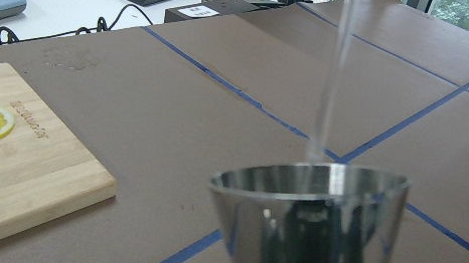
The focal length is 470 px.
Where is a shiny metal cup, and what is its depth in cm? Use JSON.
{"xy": [309, 230], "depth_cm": 9.4}
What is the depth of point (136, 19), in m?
1.035
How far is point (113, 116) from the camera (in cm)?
51.5
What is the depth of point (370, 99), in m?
0.705
